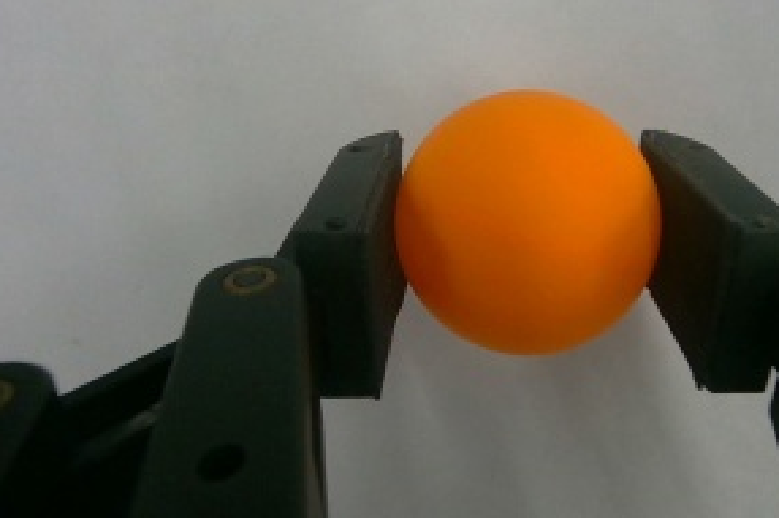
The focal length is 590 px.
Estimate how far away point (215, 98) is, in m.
0.129
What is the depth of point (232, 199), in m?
0.127
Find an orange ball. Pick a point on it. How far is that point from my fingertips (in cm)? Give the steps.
Where the fingertips would meet: pixel (525, 237), depth ≈ 11.2 cm
Orange ball: pixel (525, 199), depth ≈ 8.5 cm
Forward = object depth - fingertip depth = 8.5 - 11.2 = -2.7 cm
Right of the fingertips ≈ -0.2 cm
Down from the fingertips ≈ -0.7 cm
Total distance = √(forward² + right² + down²) = √((-2.7)² + (-0.2)² + (-0.7)²) = 2.8 cm
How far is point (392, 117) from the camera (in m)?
0.128
